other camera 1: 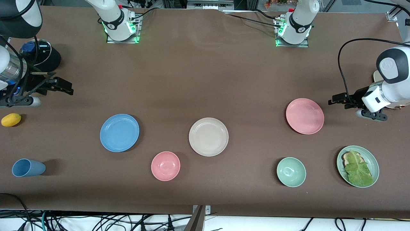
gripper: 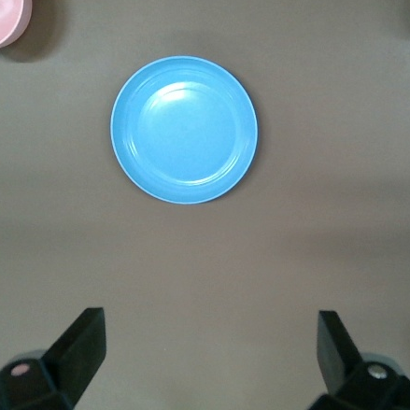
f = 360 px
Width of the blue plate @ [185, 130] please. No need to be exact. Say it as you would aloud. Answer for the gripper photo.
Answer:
Eight inches.
